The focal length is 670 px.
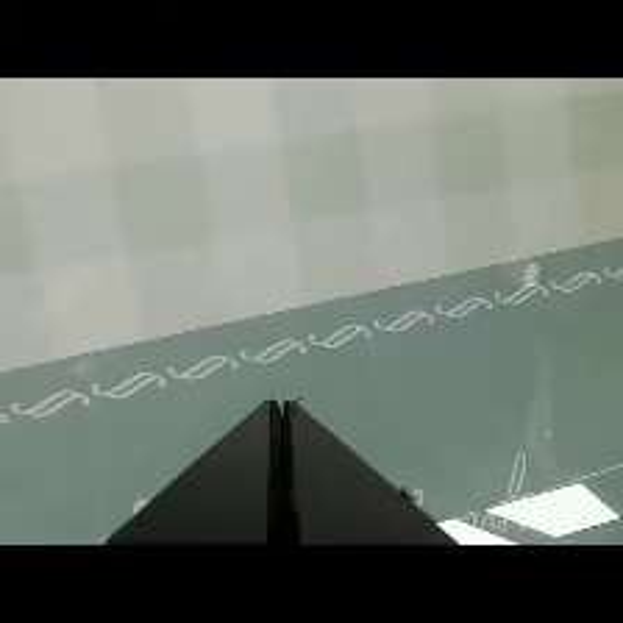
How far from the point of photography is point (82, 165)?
28.5cm

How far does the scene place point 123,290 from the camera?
29.7 cm

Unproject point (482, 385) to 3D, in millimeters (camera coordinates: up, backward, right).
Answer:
(-34, -358, 103)

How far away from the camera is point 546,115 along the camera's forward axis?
34.5 centimetres

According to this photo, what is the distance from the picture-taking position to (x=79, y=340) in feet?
0.968

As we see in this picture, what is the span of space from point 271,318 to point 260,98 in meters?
0.101

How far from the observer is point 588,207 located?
36.1 centimetres

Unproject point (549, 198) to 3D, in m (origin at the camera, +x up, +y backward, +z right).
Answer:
(0.065, -0.353, 0.137)

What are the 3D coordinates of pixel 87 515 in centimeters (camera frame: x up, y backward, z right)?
(-8.9, -30.7, -9.3)

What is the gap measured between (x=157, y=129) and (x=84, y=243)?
0.059 meters

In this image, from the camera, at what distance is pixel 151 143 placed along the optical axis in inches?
11.47

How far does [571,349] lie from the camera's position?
0.371 meters

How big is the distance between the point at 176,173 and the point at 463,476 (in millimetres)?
218

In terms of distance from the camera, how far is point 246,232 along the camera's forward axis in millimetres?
309

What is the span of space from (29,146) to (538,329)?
0.269 m

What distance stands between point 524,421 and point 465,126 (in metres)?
0.162

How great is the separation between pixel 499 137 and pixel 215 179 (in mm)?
148

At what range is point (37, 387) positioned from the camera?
293 mm
